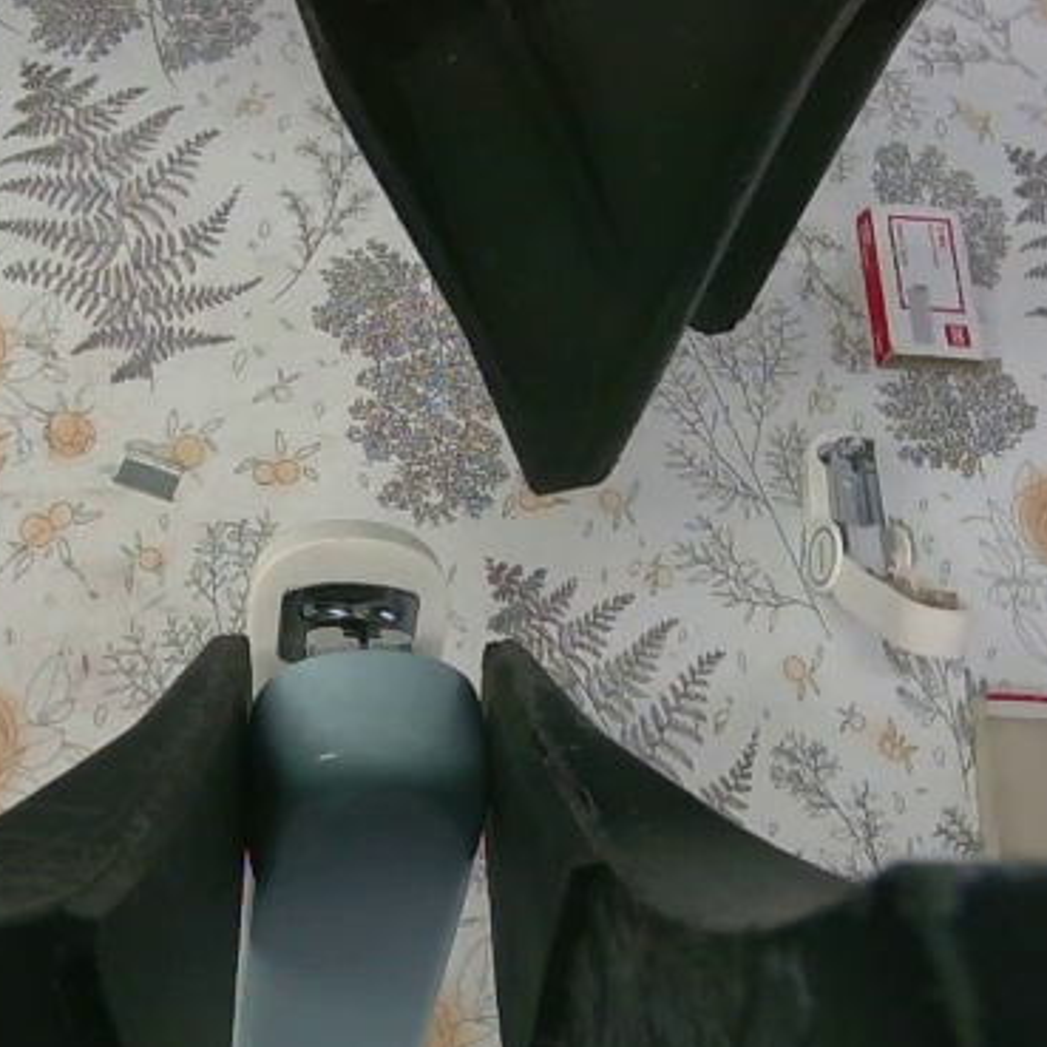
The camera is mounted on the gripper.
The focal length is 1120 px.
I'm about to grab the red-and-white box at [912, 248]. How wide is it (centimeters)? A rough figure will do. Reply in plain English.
It's about 4 cm across.
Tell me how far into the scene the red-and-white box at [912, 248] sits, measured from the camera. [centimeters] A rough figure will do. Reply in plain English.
44 cm from the camera.
